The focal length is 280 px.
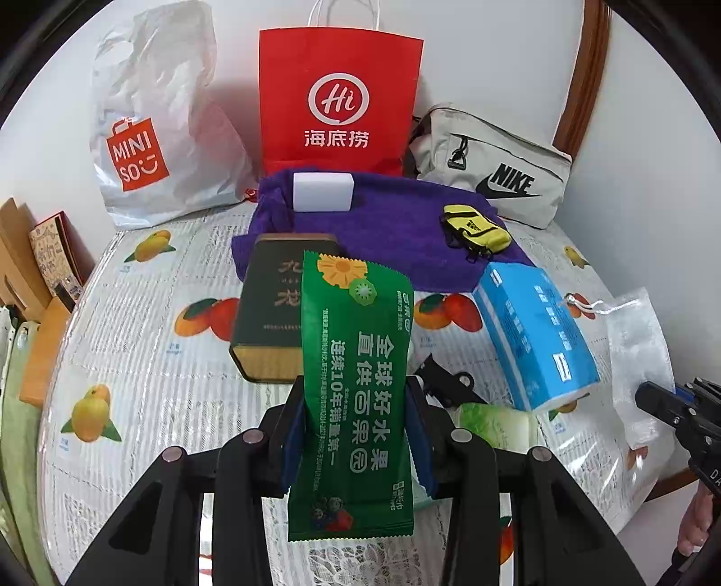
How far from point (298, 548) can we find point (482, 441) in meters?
0.16

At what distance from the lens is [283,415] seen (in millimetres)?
88

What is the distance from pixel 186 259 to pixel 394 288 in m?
0.29

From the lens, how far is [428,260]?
27.9 cm

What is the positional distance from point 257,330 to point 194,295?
0.14 m

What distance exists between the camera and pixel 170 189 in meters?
0.28

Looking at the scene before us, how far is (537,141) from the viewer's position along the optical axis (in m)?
0.37

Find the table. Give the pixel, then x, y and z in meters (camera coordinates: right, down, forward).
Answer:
[135,361], at (-0.216, 0.047, 0.205)

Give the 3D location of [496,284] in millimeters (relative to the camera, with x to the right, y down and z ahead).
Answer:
(143, -29, 256)

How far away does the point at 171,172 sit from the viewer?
0.26 m

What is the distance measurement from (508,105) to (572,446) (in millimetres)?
665

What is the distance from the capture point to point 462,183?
0.41 m

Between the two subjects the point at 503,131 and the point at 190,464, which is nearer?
the point at 190,464

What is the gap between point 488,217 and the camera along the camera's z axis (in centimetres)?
37.7

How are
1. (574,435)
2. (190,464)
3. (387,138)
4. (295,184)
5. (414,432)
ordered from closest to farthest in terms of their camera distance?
(190,464)
(414,432)
(574,435)
(295,184)
(387,138)

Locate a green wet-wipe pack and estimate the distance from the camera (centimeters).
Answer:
(356, 388), 10.4 centimeters

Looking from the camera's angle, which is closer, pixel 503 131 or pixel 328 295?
pixel 328 295

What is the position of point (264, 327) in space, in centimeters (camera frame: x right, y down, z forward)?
(-6.2, 1.0, 17.9)

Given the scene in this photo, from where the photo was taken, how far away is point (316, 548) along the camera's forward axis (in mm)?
140
